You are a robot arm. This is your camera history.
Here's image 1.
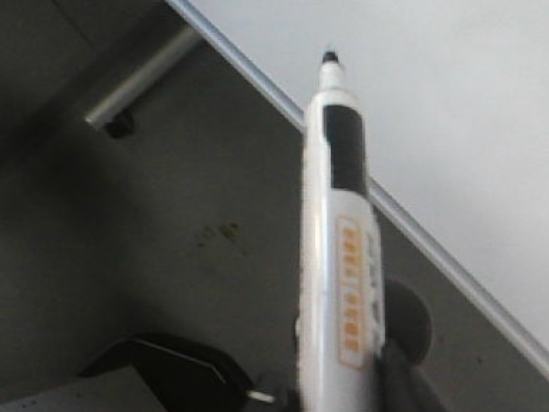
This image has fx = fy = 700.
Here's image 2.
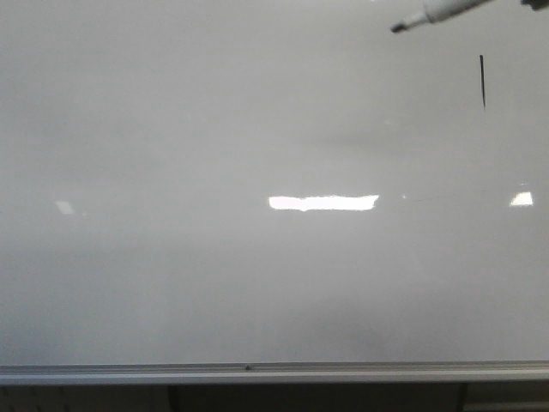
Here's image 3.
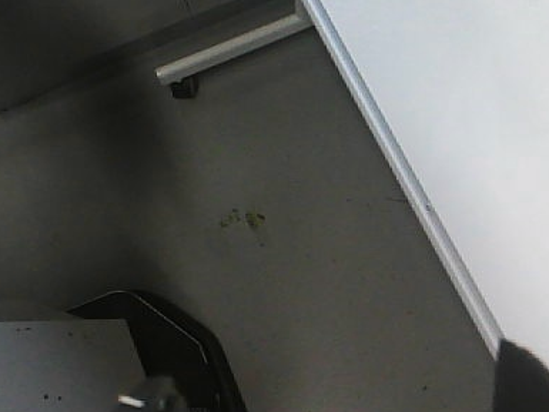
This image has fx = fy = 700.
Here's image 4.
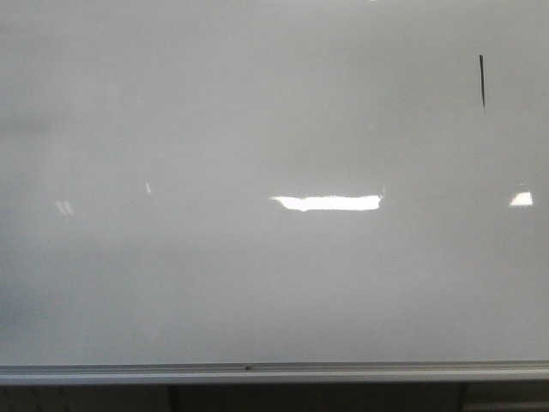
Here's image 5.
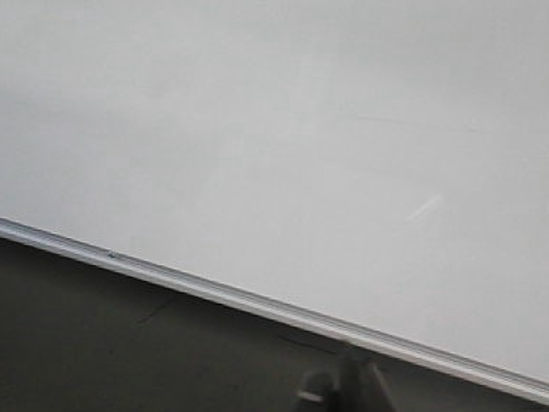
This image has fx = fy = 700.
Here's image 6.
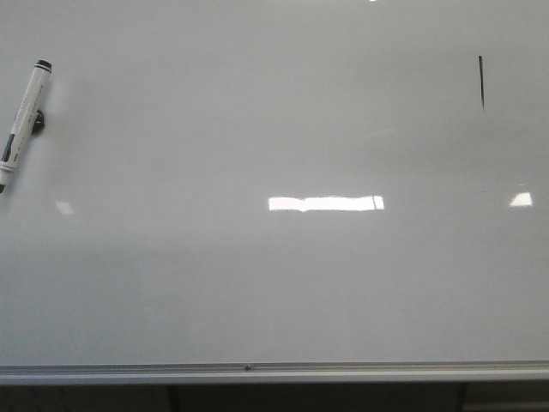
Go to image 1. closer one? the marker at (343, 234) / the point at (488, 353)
marker at (343, 234)
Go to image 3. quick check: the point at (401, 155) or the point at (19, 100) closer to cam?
point at (401, 155)
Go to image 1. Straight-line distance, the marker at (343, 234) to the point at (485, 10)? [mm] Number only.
280
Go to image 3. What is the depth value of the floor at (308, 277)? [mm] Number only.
1143
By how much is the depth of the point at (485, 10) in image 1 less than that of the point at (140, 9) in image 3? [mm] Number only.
786
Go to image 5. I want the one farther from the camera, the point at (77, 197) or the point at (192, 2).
point at (77, 197)
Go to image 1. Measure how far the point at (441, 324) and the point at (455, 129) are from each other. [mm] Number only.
738
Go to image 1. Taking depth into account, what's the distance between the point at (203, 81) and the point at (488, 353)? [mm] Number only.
700
